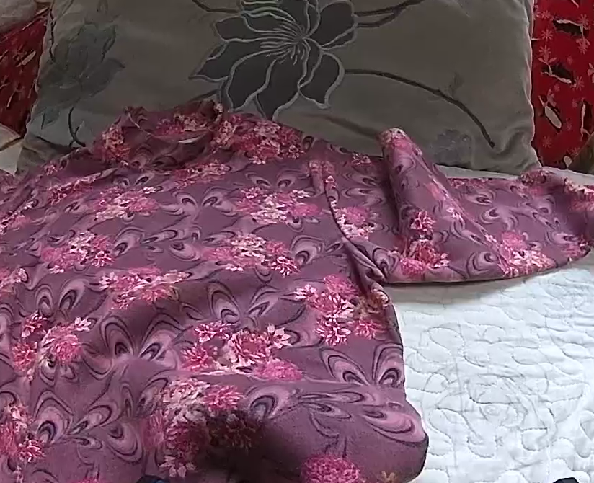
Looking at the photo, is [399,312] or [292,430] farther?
[399,312]

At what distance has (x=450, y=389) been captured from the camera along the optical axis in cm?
25.1

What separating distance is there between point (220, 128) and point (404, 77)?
0.626 feet

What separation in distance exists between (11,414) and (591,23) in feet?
2.408

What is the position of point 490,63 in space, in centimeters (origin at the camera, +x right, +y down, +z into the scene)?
(19.2, -20.0, 41.8)

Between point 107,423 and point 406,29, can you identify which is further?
point 406,29

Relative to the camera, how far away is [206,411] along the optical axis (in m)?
0.196

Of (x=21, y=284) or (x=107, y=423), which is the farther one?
(x=21, y=284)

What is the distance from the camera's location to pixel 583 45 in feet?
1.544

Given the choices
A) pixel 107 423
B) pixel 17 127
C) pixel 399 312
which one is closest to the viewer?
pixel 107 423

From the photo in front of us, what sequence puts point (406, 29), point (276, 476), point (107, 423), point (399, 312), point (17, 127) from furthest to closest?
point (17, 127)
point (406, 29)
point (399, 312)
point (107, 423)
point (276, 476)

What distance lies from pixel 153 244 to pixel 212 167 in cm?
11.4

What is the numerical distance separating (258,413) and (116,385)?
0.106 m

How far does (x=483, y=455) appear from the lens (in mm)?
214

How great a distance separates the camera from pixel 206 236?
35.2cm

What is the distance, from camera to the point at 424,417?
23.7 cm

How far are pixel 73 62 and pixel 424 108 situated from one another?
41.3cm

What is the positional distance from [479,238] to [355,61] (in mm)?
225

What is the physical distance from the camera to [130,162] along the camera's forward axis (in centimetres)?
43.4

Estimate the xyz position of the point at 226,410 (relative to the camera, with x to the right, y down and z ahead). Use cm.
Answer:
(-3.4, 7.6, 19.3)

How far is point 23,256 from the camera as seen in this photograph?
343 millimetres

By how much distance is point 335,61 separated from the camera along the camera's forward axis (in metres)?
0.440

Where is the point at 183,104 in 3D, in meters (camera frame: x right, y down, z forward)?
(-0.124, -0.153, 0.461)
